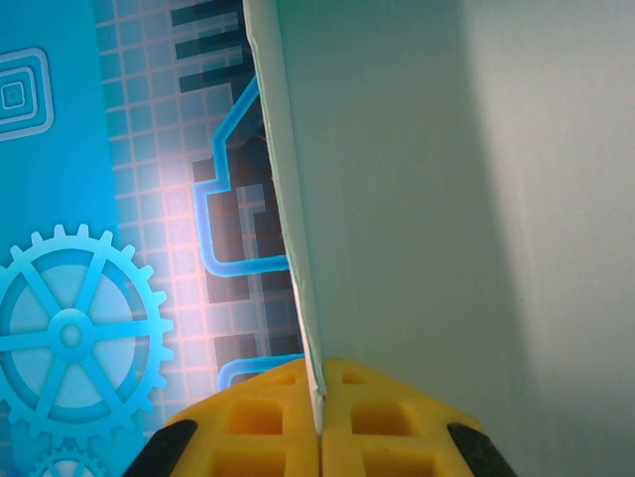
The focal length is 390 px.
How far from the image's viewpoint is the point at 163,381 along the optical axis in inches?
18.90

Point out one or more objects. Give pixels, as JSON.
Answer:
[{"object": "raised panel", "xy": [417, 199]}]

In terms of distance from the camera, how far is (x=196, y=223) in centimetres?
47.5

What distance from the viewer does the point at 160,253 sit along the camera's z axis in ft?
1.58

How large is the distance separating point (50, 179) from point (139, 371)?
27.9cm

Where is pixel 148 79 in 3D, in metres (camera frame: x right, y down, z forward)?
(-0.215, -0.202, 0.488)

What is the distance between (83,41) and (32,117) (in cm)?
12.3

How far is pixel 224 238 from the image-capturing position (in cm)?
46.9

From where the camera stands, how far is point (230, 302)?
466 millimetres

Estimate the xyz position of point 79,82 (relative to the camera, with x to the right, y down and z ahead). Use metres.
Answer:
(-0.312, -0.203, 0.502)

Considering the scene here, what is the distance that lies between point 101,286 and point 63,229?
0.09 meters

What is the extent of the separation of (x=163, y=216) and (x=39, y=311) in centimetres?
21.8

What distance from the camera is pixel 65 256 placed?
1.653ft

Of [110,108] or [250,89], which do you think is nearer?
[250,89]

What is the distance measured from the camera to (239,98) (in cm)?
46.8

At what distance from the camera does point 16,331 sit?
0.51 meters

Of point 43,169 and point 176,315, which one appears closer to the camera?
point 176,315

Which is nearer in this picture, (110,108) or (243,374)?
(243,374)
